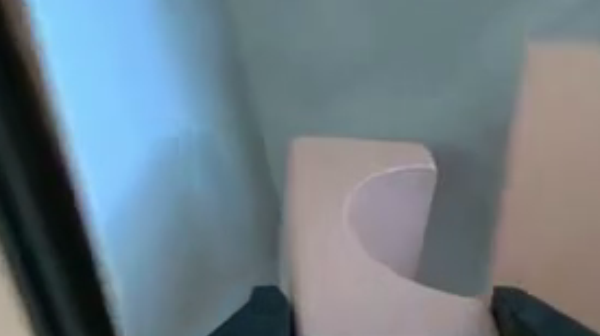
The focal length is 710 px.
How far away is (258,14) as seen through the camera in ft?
0.68

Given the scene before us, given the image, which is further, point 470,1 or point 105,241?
point 470,1

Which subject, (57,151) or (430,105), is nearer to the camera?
(430,105)

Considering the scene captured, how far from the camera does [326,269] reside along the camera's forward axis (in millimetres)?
113

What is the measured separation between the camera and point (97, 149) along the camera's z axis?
0.14 m

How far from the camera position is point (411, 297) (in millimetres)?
108

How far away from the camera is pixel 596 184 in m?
0.14

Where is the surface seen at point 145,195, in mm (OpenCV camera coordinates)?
(-32, 6, 149)

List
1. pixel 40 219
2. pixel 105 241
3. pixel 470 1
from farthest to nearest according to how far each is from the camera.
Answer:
pixel 40 219 > pixel 470 1 > pixel 105 241

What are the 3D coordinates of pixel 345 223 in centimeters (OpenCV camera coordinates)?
(0.8, 1.0, 12.5)

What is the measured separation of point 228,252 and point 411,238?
0.150ft

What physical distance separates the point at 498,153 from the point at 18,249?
144 millimetres

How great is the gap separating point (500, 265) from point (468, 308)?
0.04m

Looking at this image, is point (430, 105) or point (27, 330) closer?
point (430, 105)

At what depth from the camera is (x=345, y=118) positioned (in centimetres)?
19.9

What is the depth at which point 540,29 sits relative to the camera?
183mm

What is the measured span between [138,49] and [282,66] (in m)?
0.05

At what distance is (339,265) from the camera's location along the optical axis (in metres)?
0.11

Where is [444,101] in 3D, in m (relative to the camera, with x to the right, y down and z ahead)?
(0.039, -0.018, 0.191)

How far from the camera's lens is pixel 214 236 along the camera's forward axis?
0.17 meters

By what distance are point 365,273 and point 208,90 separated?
0.300ft

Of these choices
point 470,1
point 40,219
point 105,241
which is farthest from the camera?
point 40,219

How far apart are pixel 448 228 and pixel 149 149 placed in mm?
83
